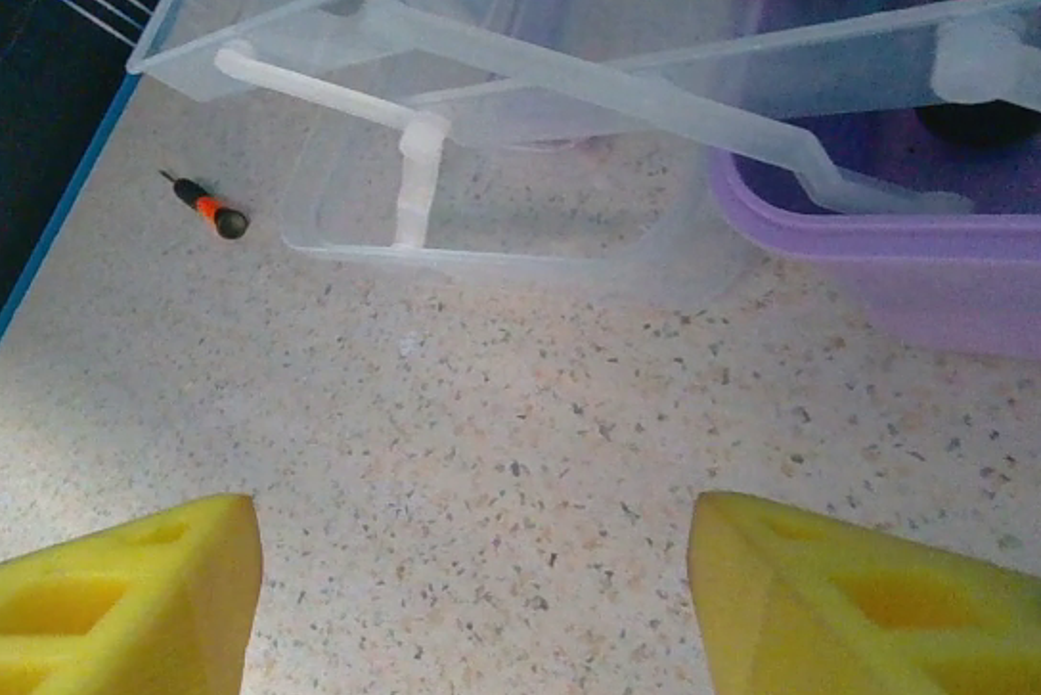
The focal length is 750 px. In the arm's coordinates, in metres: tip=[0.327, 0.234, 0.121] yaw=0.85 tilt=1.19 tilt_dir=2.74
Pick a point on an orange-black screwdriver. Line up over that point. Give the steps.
Orange-black screwdriver: at (226, 219)
Where the gripper would land: (780, 638)
Offset right in the picture ≈ -0.234 m
Offset up in the picture ≈ 0.223 m
Picture right, in the arm's axes = (cos(yaw), sin(yaw)) = (cos(0.85), sin(0.85)) = (0.660, 0.751)
Picture up, in the arm's axes = (-sin(yaw), cos(yaw)) = (-0.751, 0.660)
Move = offset right * picture right + offset up * picture up = -0.234 * (0.660, 0.751) + 0.223 * (-0.751, 0.660) = (-0.322, -0.029) m
New position = tip + move = (0.327, 0.234) + (-0.322, -0.029) = (0.005, 0.205) m
Length of the move = sqrt((-0.322)^2 + (-0.029)^2) = 0.323 m
Lined up already (within 0.02 m)? 0.323 >= 0.02, so no
